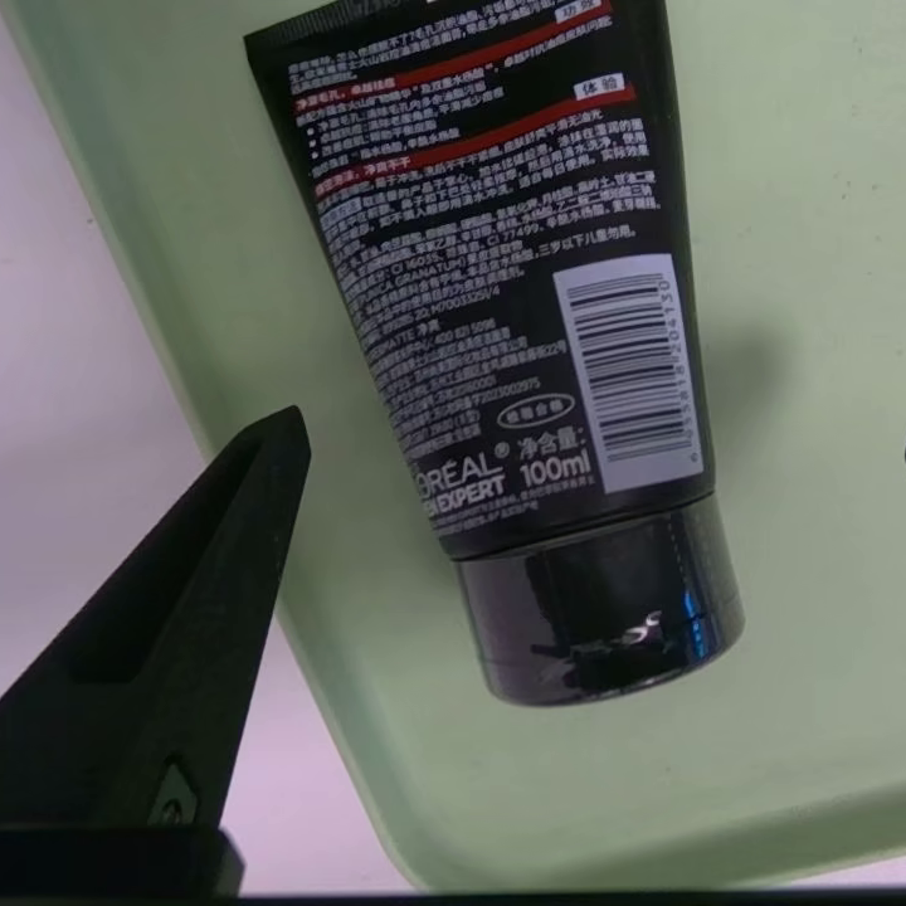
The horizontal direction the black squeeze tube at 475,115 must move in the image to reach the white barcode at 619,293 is right.
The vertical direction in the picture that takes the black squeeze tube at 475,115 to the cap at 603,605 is down.
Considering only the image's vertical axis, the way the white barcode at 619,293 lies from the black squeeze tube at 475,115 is down.
